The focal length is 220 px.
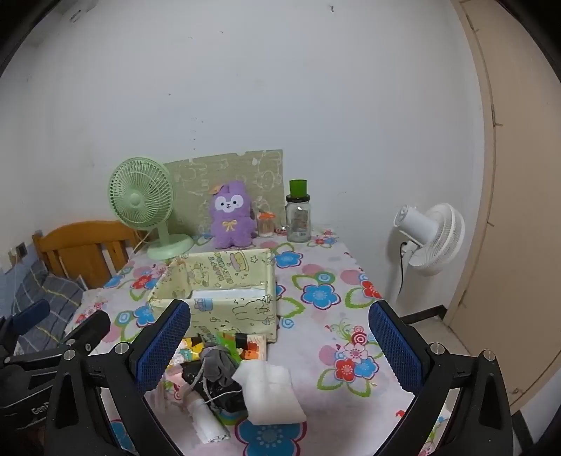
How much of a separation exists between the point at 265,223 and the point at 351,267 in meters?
0.311

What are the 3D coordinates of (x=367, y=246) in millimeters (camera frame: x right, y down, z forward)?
(372, 26, 848)

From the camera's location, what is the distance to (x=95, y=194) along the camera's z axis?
2.151 ft

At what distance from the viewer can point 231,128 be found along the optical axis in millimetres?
637

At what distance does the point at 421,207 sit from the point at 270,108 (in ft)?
2.414

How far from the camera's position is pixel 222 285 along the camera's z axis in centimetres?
43.1

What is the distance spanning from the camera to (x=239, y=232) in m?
0.641

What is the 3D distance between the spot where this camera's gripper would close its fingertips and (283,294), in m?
0.314

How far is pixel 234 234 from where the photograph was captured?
2.093 feet

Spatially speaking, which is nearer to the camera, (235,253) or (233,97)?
(235,253)

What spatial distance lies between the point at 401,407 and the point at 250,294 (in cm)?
34.0

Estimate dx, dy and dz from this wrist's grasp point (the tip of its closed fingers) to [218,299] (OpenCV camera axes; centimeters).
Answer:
(-8.2, 4.3, 14.8)

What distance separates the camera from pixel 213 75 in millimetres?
547

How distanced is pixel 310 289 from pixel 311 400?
0.817 feet

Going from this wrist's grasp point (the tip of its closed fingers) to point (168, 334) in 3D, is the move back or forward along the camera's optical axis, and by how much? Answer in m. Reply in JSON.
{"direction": "back", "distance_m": 0.049}

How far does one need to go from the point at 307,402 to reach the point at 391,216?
783 millimetres

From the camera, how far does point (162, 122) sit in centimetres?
59.6

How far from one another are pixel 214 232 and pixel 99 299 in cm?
40.7

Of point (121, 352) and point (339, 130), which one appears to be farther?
point (339, 130)

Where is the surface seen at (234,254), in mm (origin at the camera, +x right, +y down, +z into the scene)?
(-86, 27, 411)

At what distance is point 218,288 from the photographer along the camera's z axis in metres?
0.433

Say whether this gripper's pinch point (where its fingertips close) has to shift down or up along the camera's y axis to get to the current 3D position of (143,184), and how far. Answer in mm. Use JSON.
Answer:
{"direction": "up", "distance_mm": 182}

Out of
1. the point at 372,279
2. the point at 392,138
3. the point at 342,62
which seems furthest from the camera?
the point at 372,279

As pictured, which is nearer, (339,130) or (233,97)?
(233,97)

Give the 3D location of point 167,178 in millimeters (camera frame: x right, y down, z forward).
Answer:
(-297, -165, 506)

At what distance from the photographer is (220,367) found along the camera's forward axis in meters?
0.217

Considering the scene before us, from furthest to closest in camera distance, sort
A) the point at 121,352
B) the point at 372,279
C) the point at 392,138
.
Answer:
the point at 372,279, the point at 392,138, the point at 121,352
